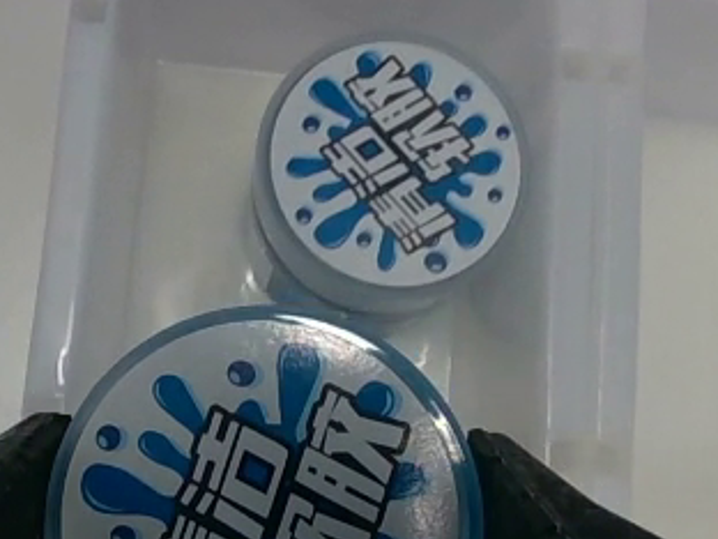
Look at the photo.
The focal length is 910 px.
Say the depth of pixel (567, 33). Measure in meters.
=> 0.216 meters.
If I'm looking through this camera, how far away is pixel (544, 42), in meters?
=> 0.218 meters.
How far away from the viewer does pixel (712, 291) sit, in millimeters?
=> 289 millimeters.
